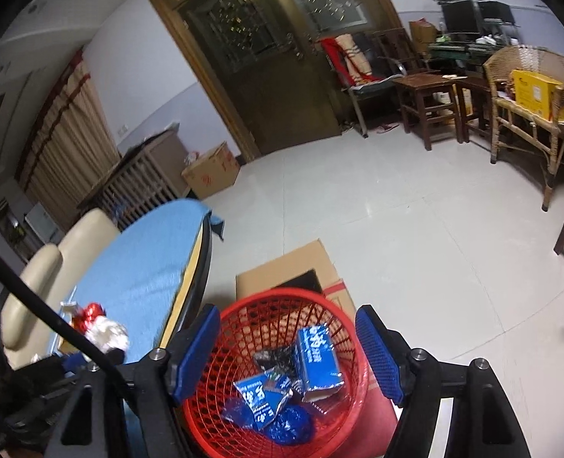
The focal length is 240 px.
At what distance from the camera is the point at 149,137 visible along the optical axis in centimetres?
190.8

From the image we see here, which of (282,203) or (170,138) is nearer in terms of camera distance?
(282,203)

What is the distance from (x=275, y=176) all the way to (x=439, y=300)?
5.398 feet

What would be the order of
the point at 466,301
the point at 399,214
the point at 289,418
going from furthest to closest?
the point at 399,214
the point at 466,301
the point at 289,418

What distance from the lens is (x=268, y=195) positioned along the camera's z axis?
1.82 metres

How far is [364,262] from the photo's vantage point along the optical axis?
96.7 cm

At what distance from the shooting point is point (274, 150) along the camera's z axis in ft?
8.35

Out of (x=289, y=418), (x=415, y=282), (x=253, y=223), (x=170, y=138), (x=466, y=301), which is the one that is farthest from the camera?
(x=170, y=138)

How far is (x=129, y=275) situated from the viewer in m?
0.47

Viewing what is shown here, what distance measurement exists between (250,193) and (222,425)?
6.100 ft

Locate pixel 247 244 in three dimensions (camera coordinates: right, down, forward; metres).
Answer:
(-0.216, 0.097, 1.449)

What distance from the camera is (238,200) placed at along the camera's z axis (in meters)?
2.00

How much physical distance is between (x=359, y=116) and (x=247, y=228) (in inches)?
50.92

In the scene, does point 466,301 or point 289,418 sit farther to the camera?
point 466,301

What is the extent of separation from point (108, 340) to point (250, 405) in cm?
20.9

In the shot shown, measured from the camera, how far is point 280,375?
0.949 ft

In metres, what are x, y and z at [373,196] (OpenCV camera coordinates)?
(0.519, -0.192, 1.265)

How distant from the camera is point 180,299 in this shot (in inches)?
12.21

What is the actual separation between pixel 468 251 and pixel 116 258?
130.0 centimetres

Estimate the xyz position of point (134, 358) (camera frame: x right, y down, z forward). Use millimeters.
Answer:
(-218, 186, 256)

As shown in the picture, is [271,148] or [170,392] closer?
[170,392]

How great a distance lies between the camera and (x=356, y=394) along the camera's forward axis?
17.1cm

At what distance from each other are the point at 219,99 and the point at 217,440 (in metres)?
2.62
